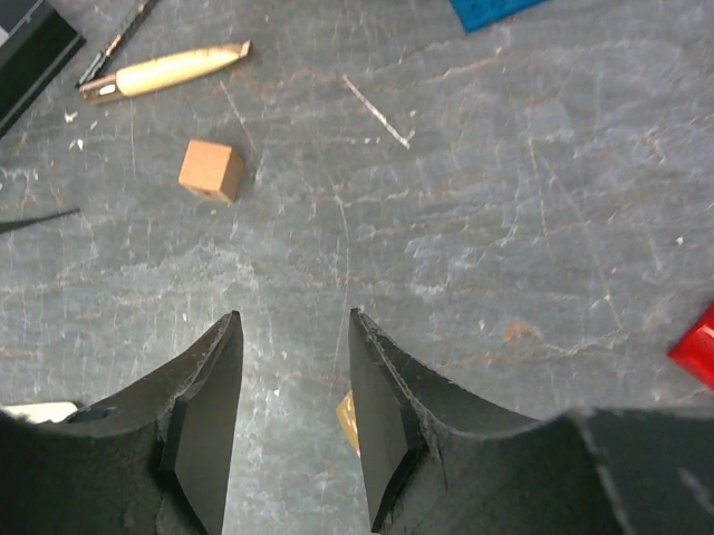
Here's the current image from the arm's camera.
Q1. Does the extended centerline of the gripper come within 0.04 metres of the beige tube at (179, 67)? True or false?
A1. false

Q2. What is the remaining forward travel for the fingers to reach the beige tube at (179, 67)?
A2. Along the gripper's pointing direction, the beige tube at (179, 67) lies ahead of the fingertips by 0.242 metres.

